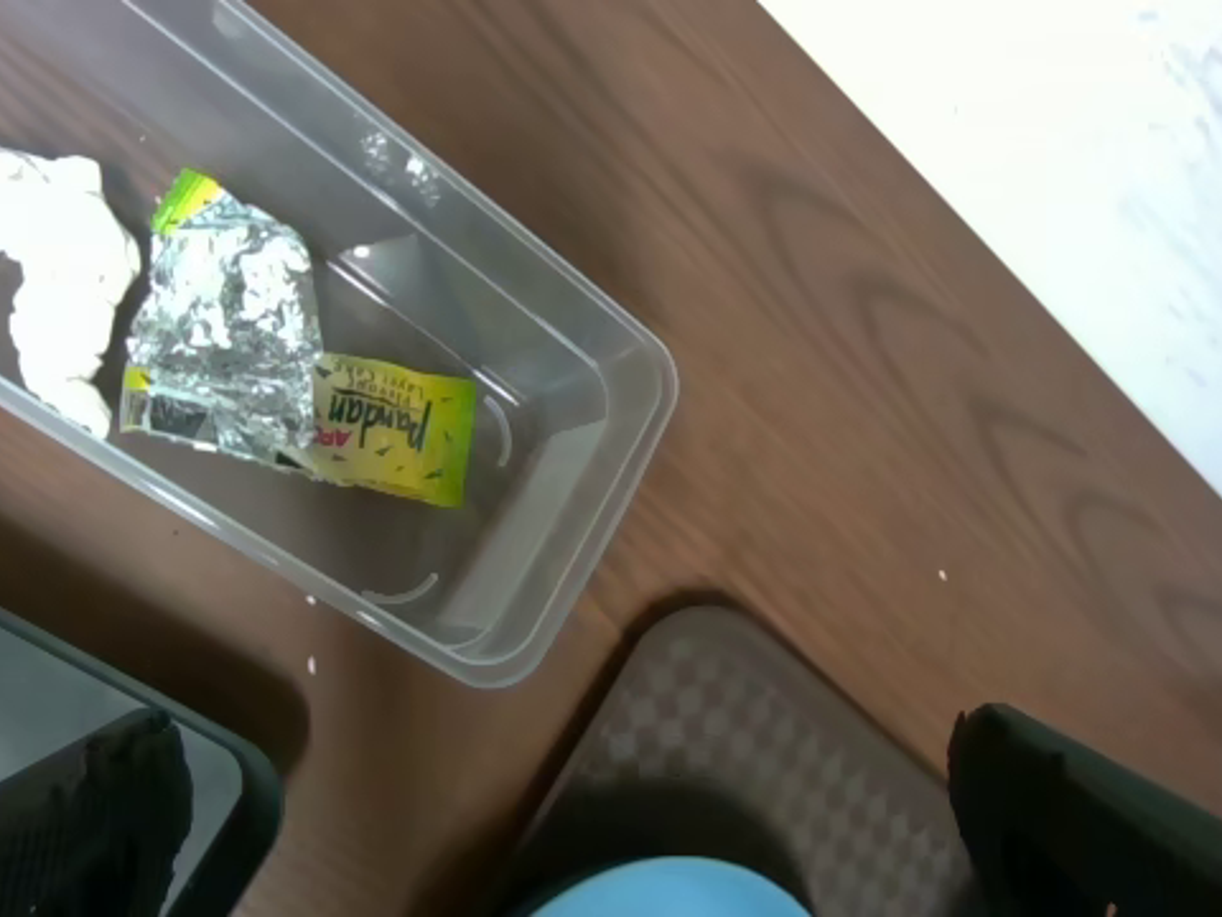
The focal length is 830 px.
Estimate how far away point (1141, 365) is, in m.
0.538
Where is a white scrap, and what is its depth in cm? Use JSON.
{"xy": [16, 205], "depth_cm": 26.6}
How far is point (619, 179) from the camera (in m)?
0.414
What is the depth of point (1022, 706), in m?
0.473
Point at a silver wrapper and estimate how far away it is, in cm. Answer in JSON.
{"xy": [227, 347], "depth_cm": 29.3}
